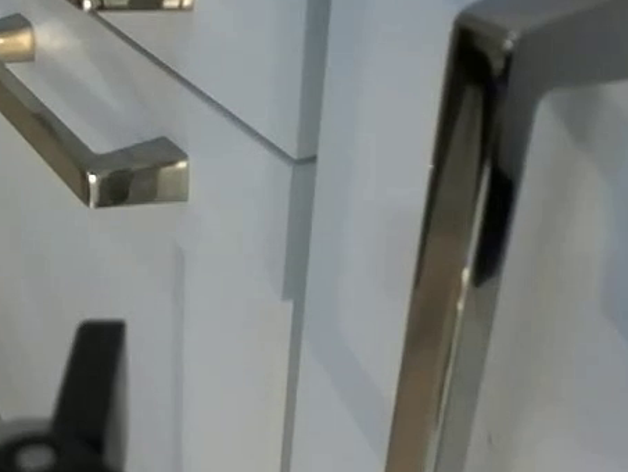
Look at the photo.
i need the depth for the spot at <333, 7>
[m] About 0.222 m.
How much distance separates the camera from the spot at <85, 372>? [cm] Roughly 13.5 cm.
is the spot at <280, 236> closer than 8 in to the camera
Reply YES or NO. NO
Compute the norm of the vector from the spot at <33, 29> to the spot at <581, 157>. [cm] It comes to 27.0 cm.
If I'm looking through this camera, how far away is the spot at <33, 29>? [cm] Maybe 38.8 cm.
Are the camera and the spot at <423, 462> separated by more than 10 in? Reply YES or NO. NO
